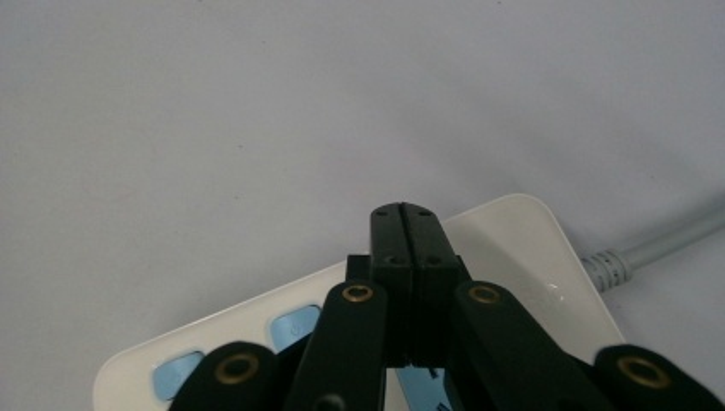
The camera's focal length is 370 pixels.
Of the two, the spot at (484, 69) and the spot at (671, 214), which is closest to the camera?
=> The spot at (671, 214) is closer to the camera.
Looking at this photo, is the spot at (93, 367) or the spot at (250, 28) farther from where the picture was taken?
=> The spot at (250, 28) sits farther back.
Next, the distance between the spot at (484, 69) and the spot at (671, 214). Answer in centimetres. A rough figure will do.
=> About 9 centimetres apart.
